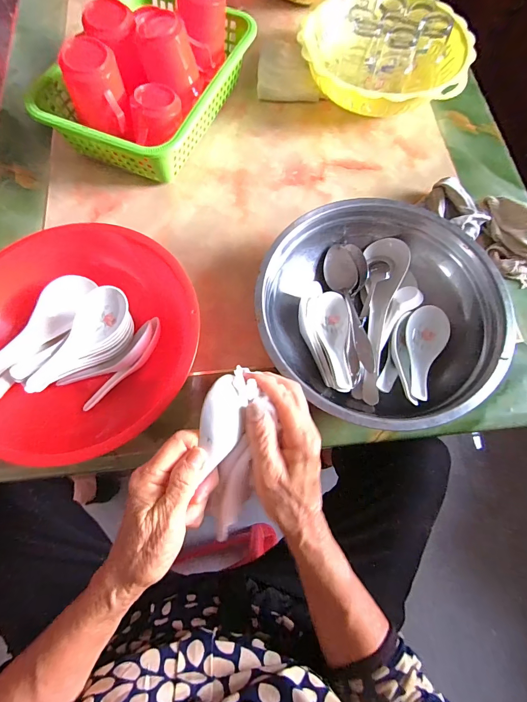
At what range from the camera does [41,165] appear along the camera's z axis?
49.8 centimetres

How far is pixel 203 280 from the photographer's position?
0.438 meters

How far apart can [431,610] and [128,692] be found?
34.53 inches

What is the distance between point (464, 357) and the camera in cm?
38.0

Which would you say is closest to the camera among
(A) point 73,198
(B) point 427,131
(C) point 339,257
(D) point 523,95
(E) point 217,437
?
(E) point 217,437

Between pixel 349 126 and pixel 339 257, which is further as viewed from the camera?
pixel 349 126

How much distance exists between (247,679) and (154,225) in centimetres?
49.2

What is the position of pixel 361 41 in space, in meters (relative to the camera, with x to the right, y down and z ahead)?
(0.145, -0.465, 0.528)

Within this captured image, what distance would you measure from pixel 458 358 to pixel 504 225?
0.691 feet

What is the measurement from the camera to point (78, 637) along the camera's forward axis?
22.5 cm

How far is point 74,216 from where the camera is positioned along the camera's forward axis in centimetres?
46.9

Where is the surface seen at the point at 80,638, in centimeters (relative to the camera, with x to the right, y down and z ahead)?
(-12.5, 19.6, 22.5)

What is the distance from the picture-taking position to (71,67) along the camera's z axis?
0.385 meters

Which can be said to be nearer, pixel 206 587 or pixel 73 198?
pixel 206 587

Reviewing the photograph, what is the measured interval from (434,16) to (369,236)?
1.060 ft

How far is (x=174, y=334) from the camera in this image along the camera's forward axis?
0.375 metres

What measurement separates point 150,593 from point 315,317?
38.5cm

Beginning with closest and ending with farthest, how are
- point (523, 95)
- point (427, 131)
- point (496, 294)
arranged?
1. point (496, 294)
2. point (427, 131)
3. point (523, 95)

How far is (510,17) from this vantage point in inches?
37.91

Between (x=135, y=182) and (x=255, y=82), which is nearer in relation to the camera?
(x=135, y=182)

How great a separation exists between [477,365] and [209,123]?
1.632 ft

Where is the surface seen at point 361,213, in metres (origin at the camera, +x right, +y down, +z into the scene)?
(0.116, -0.165, 0.418)

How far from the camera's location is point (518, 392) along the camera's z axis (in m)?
0.411
